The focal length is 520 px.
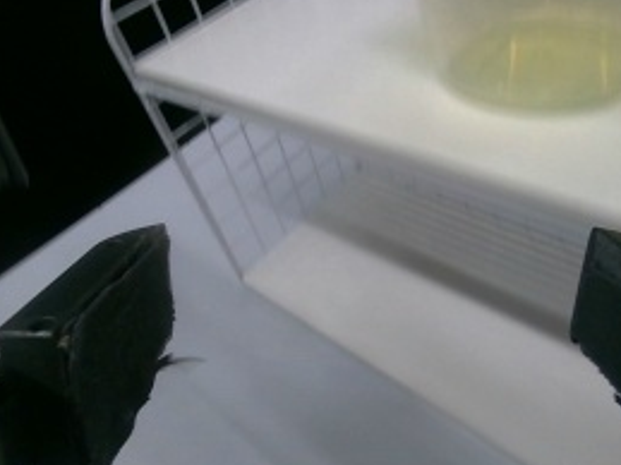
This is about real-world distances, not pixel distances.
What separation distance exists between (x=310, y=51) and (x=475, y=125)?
0.345 feet

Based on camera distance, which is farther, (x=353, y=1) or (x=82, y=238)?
(x=82, y=238)

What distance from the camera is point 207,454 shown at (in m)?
0.334

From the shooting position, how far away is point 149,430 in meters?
0.356

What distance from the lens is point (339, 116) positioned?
20.6 cm

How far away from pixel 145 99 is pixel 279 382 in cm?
20.2

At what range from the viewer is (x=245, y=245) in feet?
1.523

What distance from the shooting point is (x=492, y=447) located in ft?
0.941

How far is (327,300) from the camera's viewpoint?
37.9cm

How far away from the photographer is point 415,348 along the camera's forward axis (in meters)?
0.334

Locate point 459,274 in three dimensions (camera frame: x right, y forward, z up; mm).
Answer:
(105, 364, -30)

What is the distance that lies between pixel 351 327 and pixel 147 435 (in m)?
0.157

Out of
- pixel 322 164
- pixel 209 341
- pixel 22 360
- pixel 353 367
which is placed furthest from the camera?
pixel 322 164

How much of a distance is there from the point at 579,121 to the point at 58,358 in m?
0.169

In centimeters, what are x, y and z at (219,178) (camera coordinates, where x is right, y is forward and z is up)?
(-9.6, 55.0, 5.7)

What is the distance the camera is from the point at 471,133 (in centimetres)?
17.9

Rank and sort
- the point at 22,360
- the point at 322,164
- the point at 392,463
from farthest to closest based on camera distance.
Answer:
1. the point at 322,164
2. the point at 392,463
3. the point at 22,360

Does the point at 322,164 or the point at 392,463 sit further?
the point at 322,164

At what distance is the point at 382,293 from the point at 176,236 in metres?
0.223

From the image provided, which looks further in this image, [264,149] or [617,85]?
[264,149]

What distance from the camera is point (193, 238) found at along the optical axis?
1.604 feet

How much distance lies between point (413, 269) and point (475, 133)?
21.0 cm

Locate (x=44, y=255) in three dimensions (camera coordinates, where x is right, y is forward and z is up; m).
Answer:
(-0.267, 0.526, -0.023)
